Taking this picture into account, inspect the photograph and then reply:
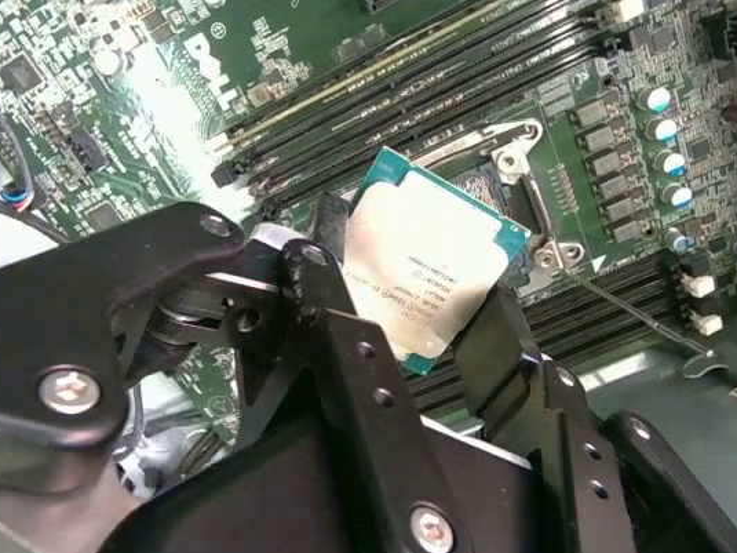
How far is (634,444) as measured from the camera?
0.348 ft

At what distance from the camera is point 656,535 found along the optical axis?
0.097 metres

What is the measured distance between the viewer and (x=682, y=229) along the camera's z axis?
0.751 feet

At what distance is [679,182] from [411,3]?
12.9cm

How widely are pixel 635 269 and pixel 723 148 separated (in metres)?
0.058

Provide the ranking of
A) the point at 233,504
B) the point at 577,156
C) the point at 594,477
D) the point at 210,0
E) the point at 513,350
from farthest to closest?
1. the point at 577,156
2. the point at 210,0
3. the point at 513,350
4. the point at 594,477
5. the point at 233,504

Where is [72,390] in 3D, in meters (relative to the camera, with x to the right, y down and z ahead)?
(-0.033, 0.013, 0.060)

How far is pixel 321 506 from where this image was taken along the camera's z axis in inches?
2.56

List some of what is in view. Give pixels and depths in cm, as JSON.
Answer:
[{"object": "cpu", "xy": [437, 264], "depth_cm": 14.3}]

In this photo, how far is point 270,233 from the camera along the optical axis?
12.7 centimetres

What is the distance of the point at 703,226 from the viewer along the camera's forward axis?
229 mm

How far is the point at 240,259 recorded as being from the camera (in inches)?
4.32

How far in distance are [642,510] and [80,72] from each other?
0.223 metres

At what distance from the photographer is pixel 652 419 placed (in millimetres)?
226

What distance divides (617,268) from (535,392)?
0.480 feet

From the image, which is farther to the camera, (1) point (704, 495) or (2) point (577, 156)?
(2) point (577, 156)

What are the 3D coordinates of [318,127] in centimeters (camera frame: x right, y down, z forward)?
(-1.9, -5.6, 20.9)

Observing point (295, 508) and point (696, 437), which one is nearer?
point (295, 508)
